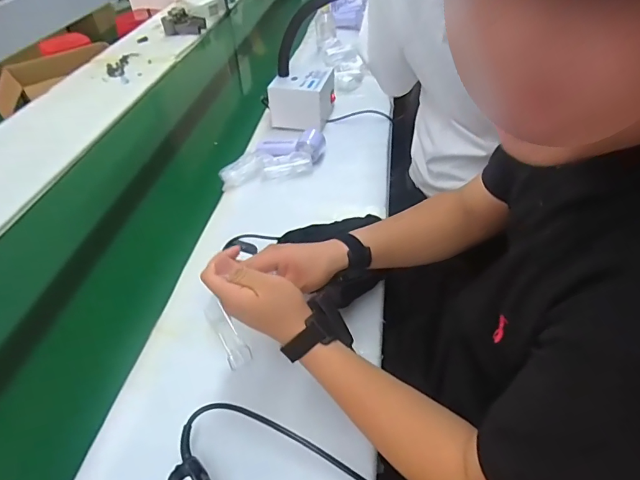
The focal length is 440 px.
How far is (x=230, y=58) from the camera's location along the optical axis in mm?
2125

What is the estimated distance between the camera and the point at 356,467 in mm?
490

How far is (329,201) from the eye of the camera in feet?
2.89

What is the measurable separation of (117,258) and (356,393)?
0.66 m

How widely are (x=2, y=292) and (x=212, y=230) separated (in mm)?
824

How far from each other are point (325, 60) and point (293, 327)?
1.09 metres

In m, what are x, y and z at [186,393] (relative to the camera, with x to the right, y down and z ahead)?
(-0.187, 0.214, 0.607)

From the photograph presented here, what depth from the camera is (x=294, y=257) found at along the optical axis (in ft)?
1.77

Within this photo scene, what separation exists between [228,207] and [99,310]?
1.036 feet

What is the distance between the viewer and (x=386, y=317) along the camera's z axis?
25.72 inches

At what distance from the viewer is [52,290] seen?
741 millimetres

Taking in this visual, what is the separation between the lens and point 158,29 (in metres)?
1.83

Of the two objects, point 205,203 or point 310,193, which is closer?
point 310,193

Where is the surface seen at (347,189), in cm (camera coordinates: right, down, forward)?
(5.7, -10.5, 90.4)

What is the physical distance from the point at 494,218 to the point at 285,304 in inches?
13.18

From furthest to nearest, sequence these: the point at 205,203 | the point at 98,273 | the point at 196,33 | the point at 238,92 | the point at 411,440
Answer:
the point at 238,92 > the point at 196,33 > the point at 205,203 > the point at 98,273 > the point at 411,440

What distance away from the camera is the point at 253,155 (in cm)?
95.3

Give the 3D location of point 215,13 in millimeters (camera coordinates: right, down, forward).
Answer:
(-460, -1001, 1923)

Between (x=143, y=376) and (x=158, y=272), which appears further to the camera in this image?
(x=158, y=272)

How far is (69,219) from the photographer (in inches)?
55.56

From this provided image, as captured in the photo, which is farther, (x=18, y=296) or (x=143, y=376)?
(x=18, y=296)

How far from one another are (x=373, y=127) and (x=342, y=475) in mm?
814

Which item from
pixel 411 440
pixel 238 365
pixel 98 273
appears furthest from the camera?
pixel 98 273
